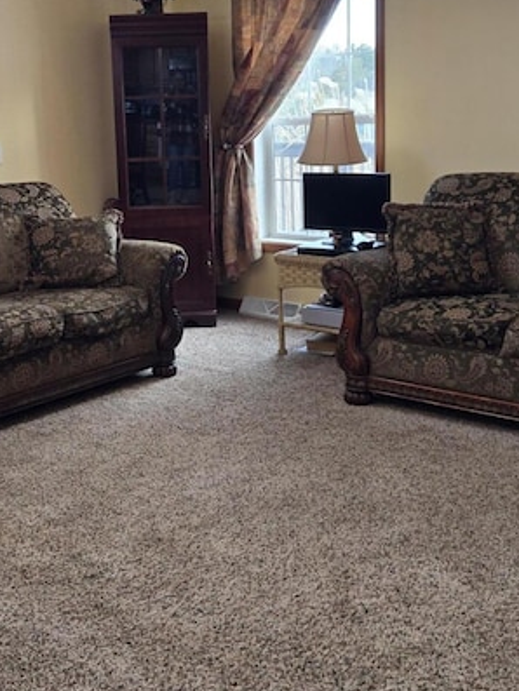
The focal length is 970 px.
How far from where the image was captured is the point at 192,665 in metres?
2.48

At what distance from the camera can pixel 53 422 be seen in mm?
4365

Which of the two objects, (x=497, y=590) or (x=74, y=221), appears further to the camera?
(x=74, y=221)

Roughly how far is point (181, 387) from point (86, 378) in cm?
49

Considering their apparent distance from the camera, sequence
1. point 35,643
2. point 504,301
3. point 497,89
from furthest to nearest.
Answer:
point 497,89, point 504,301, point 35,643

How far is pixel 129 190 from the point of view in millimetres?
6100

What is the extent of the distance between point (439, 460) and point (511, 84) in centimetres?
234

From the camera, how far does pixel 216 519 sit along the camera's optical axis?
3.32m

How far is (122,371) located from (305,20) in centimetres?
248

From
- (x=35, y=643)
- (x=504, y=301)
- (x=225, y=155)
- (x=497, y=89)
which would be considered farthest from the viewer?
(x=225, y=155)

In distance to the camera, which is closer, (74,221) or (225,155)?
(74,221)

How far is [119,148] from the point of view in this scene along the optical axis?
6.02 metres

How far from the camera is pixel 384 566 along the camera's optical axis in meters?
2.98

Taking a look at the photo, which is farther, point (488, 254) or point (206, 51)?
point (206, 51)

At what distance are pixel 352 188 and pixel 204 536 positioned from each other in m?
2.76

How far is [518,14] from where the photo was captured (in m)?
5.06

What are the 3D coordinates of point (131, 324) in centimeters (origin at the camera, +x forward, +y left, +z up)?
(479, 64, 11)

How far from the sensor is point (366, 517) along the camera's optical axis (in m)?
3.32

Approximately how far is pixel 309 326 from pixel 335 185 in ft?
2.65

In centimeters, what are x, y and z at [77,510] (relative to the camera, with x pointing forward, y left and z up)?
(341, 64, -57)

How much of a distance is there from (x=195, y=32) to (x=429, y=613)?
13.7 ft

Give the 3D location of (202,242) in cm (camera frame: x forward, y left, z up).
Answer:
(608, 36, 65)

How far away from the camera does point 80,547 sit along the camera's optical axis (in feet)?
10.3
